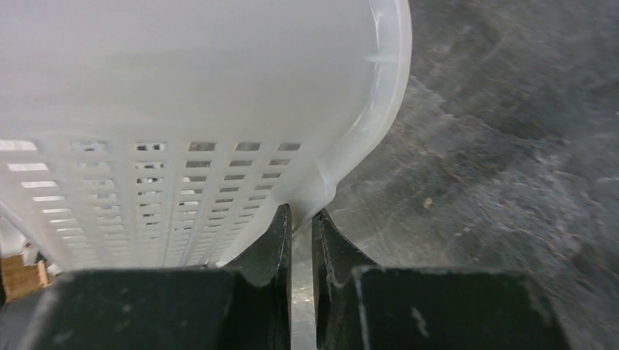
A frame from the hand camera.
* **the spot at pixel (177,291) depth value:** 0.03 metres
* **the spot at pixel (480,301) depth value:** 0.03 metres
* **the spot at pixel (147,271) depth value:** 0.03 metres
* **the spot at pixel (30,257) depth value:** 0.83 metres
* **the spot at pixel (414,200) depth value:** 0.16 metres
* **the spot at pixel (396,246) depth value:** 0.16 metres
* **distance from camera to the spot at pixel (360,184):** 0.18 metres
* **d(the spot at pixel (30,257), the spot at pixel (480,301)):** 1.12 metres
